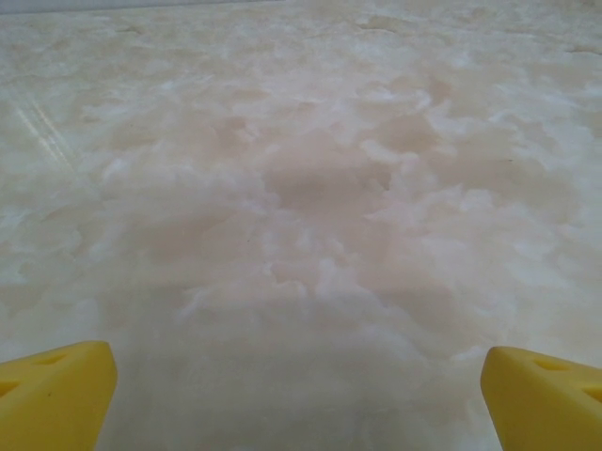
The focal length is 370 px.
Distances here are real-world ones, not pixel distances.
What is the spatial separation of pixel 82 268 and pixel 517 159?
0.797 ft

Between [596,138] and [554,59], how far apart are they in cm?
9.0

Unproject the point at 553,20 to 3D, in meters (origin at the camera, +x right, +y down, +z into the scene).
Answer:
(0.220, -0.177, 0.311)

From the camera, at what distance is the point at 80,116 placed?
25.0 cm

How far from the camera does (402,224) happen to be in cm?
18.8

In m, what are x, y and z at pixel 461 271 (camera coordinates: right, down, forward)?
(0.077, 0.020, 0.171)

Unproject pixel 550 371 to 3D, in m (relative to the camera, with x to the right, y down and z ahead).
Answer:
(0.053, 0.030, 0.076)

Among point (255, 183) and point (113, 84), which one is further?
point (113, 84)

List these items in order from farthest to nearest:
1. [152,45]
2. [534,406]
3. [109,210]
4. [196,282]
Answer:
[152,45], [109,210], [196,282], [534,406]

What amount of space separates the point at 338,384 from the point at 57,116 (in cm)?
25.1

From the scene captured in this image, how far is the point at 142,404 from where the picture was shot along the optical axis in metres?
0.141

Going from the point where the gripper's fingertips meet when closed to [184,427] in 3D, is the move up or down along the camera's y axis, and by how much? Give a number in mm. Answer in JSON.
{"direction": "down", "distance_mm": 39}

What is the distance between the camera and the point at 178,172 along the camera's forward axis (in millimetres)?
215

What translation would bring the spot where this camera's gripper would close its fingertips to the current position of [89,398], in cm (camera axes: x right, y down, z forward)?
(-4.8, 0.5, -0.9)

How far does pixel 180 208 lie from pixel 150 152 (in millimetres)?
52

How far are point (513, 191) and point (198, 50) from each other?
25.2 centimetres

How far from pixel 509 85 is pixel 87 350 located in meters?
0.293

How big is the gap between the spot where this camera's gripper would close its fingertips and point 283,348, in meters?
0.061

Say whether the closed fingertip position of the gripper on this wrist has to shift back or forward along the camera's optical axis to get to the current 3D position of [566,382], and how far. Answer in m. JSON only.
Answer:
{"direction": "back", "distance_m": 0.023}

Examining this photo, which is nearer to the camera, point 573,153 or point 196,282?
point 196,282

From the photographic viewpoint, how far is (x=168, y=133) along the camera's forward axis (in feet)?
0.773

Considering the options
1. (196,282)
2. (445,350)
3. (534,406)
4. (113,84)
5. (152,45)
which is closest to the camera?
(534,406)

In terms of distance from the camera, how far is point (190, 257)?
0.589 feet

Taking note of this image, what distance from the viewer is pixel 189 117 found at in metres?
0.245

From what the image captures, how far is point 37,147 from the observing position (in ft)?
0.762

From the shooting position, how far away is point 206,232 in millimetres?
188

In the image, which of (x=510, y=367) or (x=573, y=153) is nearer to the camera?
(x=510, y=367)
